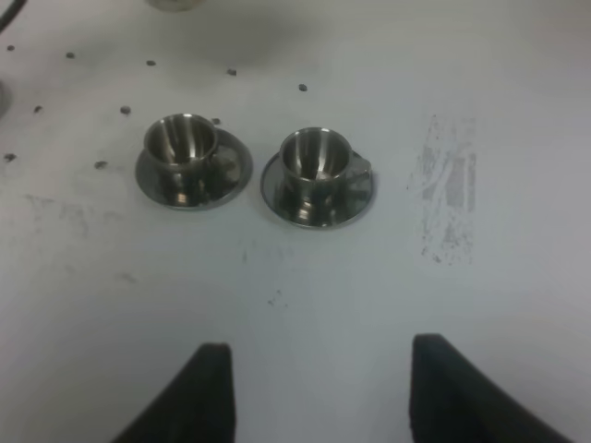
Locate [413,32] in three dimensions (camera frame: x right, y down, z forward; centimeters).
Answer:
(12.9, -20.7, 60.3)

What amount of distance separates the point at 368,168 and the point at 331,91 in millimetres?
121

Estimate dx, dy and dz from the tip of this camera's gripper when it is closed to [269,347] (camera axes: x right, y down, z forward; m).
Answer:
(-0.021, 0.053, 0.259)

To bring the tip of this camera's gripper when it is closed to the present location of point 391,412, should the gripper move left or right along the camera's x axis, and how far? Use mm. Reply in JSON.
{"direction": "right", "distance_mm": 57}

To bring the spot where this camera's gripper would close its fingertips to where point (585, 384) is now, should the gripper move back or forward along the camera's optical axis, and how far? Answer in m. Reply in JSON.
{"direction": "back", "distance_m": 0.025}

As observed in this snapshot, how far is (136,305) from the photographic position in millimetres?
398

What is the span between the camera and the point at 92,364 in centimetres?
10.6

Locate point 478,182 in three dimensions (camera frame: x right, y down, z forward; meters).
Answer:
(0.156, -0.036, 0.472)

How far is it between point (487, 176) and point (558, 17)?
0.890ft

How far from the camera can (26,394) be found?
35.4 centimetres

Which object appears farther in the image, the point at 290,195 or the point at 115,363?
the point at 290,195

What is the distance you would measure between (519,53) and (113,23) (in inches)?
17.02

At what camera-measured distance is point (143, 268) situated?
41.7cm

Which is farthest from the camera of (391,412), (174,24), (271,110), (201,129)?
(174,24)

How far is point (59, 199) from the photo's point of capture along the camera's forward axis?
456mm

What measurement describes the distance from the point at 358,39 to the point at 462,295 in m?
0.319

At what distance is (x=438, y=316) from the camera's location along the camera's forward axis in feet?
1.295

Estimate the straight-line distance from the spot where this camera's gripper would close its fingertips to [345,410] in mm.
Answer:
250

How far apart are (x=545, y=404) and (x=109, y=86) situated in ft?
1.709

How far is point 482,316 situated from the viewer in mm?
395

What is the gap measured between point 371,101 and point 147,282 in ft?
0.897

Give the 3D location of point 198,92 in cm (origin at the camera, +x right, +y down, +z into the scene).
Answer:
(-9.3, -12.8, 54.1)

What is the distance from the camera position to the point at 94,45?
58.5 cm

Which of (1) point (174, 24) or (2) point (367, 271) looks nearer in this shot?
(2) point (367, 271)

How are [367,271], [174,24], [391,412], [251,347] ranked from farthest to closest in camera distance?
[174,24]
[367,271]
[251,347]
[391,412]

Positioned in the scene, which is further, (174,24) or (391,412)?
(174,24)

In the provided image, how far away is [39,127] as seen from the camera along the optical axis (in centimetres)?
50.8
